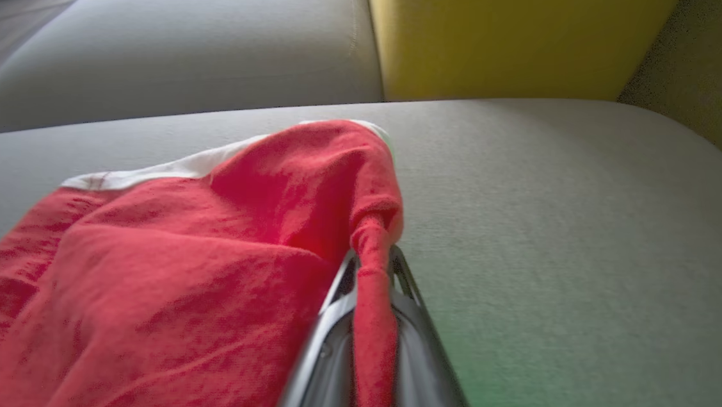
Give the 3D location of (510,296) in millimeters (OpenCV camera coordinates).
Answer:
(79, 49, 161)

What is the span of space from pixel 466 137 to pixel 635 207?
129mm

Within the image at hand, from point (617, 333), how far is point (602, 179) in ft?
0.395

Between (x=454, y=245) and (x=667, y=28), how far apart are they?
0.371 m

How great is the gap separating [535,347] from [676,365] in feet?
0.215

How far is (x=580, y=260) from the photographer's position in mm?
173

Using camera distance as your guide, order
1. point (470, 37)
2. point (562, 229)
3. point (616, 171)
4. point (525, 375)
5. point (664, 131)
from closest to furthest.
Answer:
point (525, 375) < point (562, 229) < point (616, 171) < point (664, 131) < point (470, 37)

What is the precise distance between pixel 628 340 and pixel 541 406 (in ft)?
0.192

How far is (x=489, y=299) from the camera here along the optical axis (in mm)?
161

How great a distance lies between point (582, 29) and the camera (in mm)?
329

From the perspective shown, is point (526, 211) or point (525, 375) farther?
point (526, 211)

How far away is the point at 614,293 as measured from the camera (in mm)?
158

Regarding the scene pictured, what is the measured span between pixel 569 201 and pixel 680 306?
82mm

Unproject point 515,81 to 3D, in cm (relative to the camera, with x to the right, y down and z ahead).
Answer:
(18.1, -14.3, 37.4)

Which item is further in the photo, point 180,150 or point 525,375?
point 180,150

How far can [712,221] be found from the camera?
0.189 metres

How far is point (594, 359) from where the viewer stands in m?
0.137

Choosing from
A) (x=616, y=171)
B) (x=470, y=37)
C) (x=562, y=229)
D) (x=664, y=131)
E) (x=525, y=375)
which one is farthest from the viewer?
(x=470, y=37)

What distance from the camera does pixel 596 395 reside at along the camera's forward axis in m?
0.127

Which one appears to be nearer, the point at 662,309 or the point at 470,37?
the point at 662,309

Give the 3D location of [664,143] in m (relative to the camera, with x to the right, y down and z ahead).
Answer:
(0.255, -0.051, 0.254)

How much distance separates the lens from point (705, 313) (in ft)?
0.483

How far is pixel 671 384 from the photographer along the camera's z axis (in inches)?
4.99
